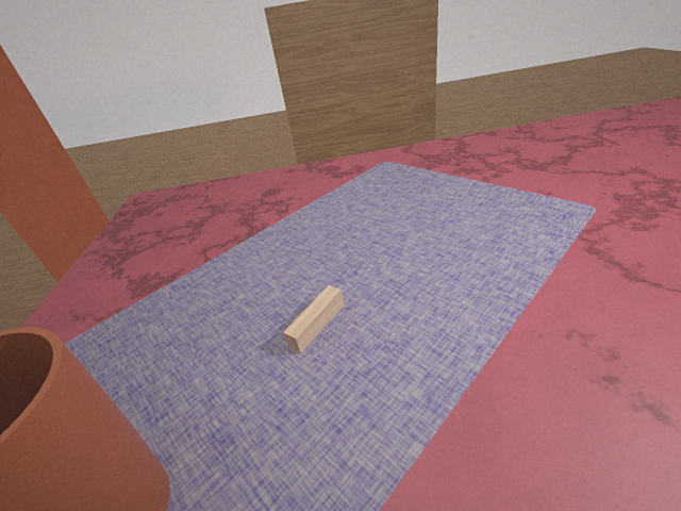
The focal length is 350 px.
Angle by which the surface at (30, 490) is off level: 88 deg
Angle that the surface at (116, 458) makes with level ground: 87 deg
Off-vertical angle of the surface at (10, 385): 2 deg
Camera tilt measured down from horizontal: 36 deg
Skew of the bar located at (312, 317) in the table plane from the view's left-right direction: 55 deg
